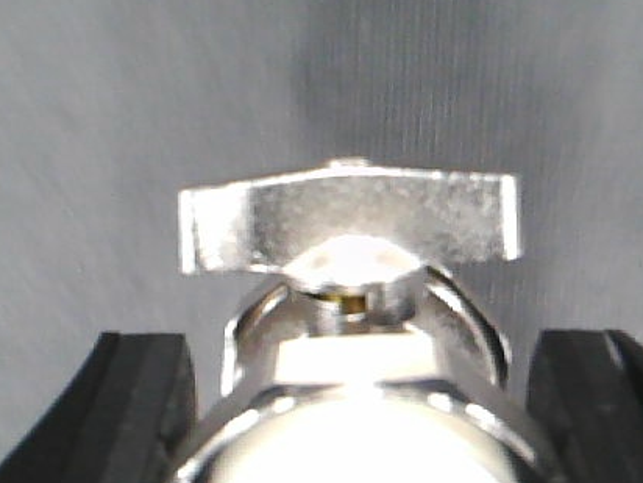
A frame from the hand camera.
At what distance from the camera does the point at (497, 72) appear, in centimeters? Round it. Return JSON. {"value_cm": 23}
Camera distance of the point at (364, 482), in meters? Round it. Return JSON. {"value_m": 0.08}
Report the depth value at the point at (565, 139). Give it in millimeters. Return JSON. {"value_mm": 235}
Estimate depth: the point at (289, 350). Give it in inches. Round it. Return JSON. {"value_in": 4}
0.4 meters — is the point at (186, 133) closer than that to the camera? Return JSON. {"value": true}
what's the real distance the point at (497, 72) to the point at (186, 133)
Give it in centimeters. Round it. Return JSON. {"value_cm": 10}
